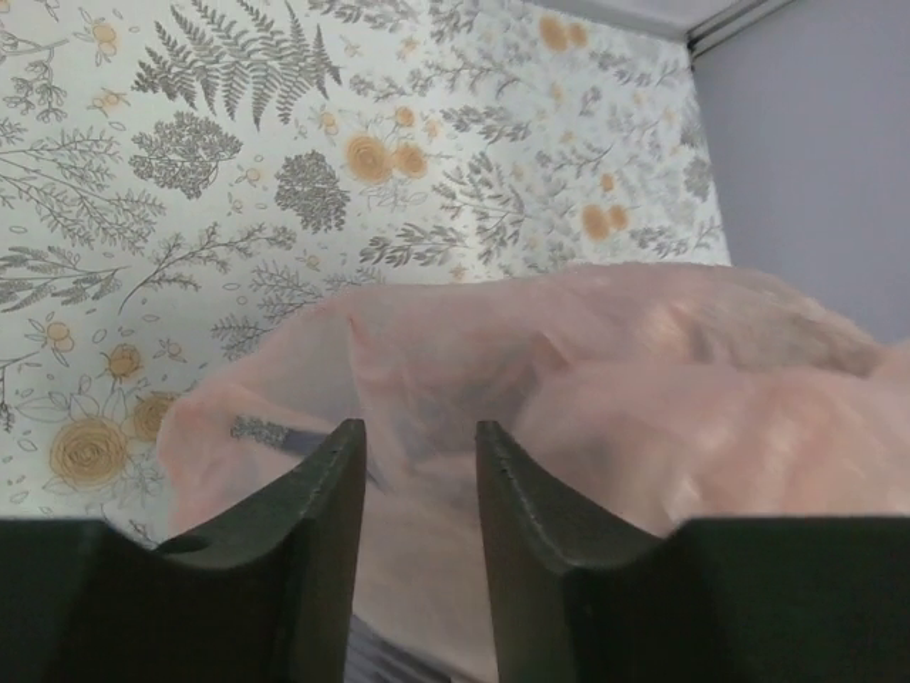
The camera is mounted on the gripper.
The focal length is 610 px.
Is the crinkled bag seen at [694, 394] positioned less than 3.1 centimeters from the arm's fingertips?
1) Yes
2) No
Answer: 2
